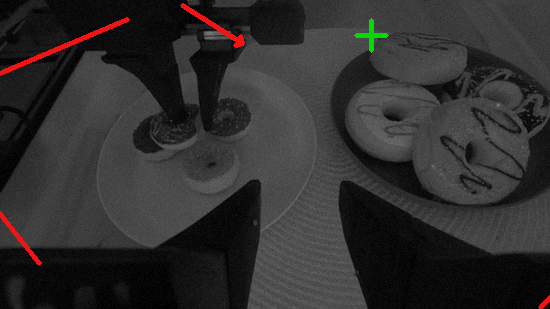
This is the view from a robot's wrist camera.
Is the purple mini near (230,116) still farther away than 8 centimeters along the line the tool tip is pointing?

Yes.

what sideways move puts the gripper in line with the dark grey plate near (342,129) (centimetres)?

5.0 centimeters to the right.

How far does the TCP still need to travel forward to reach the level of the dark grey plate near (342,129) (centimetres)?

About 14.6 centimeters.

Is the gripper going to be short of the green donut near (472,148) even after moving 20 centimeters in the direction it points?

No.

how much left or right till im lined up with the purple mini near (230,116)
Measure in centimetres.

5.3 centimeters to the left.

